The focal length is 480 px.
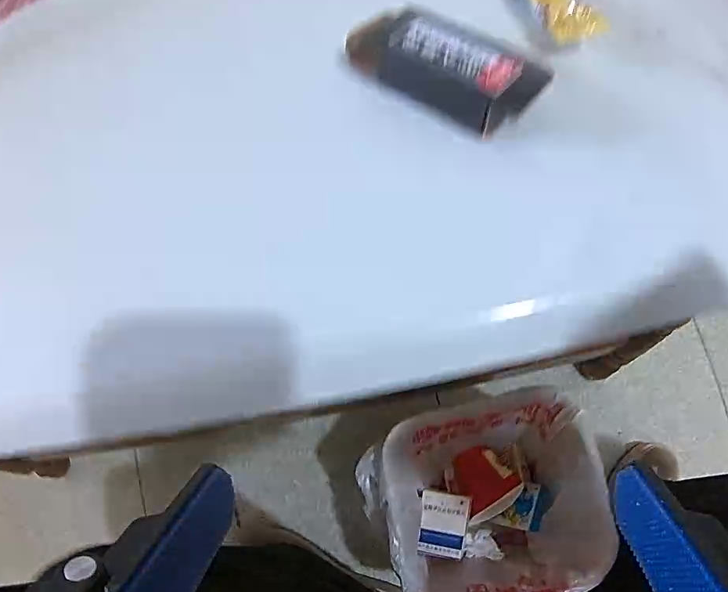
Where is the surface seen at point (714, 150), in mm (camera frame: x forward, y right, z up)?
(226, 208, 94)

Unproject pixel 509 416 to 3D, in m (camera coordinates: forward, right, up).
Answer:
(0.520, 0.166, -0.138)

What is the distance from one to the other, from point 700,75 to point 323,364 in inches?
12.52

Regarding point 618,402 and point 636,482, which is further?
point 618,402

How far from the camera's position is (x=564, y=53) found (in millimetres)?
259

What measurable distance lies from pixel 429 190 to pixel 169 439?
0.537 feet

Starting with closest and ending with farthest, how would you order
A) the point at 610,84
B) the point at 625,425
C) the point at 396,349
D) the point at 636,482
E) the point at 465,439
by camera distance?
1. the point at 636,482
2. the point at 396,349
3. the point at 610,84
4. the point at 465,439
5. the point at 625,425

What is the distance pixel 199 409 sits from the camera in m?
0.189

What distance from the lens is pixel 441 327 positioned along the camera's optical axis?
19.4 centimetres

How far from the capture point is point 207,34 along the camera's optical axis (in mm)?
285

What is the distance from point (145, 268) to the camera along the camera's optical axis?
0.213 meters

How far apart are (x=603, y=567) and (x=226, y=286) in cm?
44.7

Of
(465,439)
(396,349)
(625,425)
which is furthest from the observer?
(625,425)

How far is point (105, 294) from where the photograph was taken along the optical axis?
209 mm

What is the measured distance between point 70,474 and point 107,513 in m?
0.104

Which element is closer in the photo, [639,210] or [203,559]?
[203,559]

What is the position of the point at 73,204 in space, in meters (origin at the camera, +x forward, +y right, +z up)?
(0.234, -0.166, 0.054)

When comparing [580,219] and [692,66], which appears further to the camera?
[692,66]

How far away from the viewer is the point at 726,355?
68.7 cm

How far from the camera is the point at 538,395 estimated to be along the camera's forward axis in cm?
47.2

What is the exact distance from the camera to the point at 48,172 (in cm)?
24.7

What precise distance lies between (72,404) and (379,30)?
9.54 inches

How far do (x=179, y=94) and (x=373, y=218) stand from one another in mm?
155
